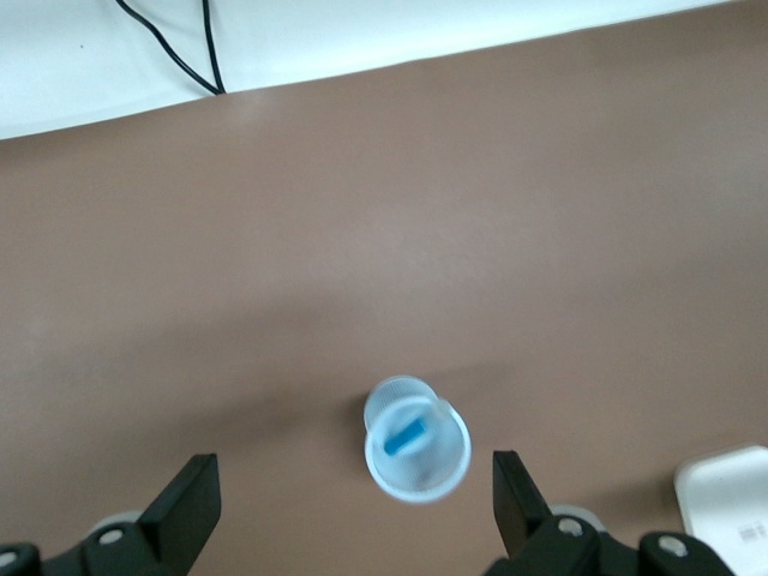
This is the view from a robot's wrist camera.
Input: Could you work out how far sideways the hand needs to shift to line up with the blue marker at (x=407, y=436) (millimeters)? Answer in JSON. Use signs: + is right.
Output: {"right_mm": 33}
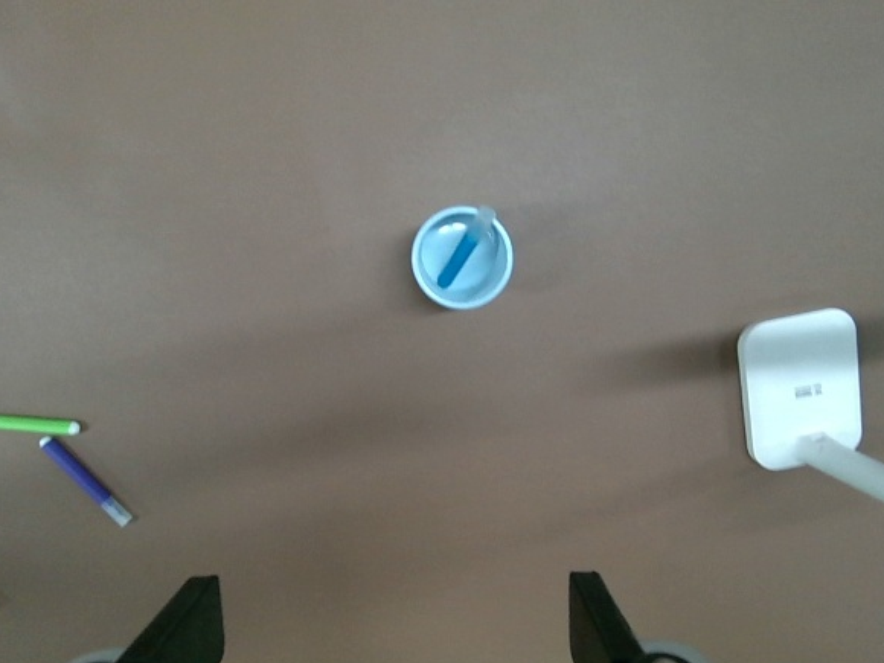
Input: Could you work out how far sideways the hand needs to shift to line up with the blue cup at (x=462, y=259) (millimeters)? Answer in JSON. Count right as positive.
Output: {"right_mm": 42}
